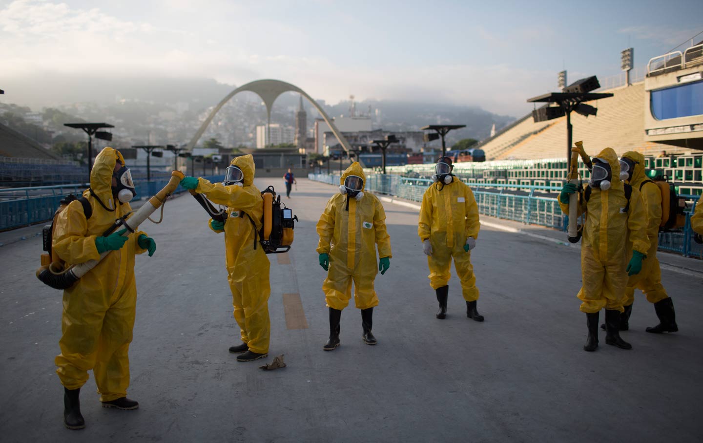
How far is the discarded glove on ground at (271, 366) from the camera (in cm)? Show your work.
Edges: (259, 367), (284, 360)
Physical size: about 23.8 cm
Apparent size = sqrt((284 - 259)^2 + (367 - 360)^2) = 26 px
Focal length: about 480 px
Distance from the camera = focal length * physical size / apparent size = 480 * 23.8 / 26 = 439.4 cm
